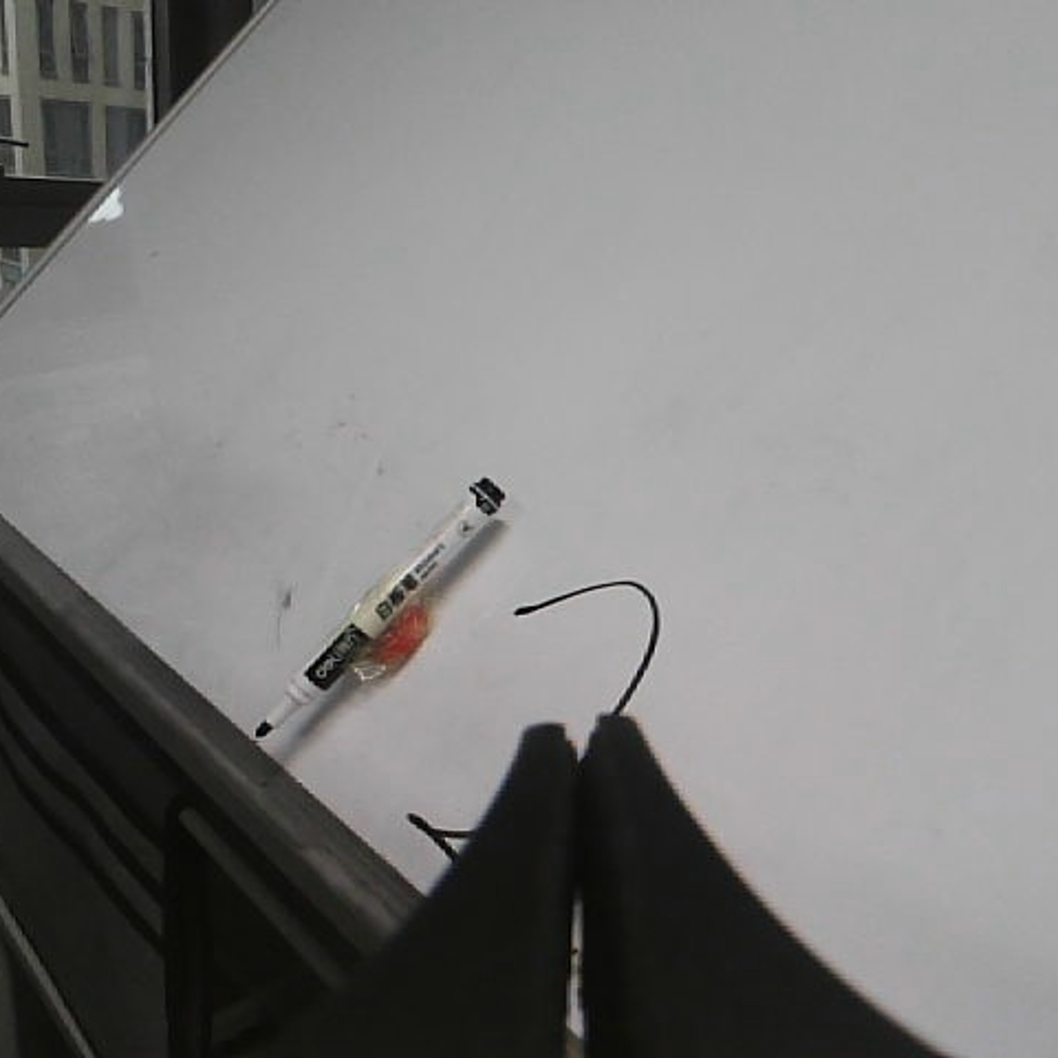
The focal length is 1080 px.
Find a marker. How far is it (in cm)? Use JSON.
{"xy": [386, 600], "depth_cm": 43.1}
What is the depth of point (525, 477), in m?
0.462
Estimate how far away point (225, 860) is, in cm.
51.8
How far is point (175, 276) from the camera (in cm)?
73.5
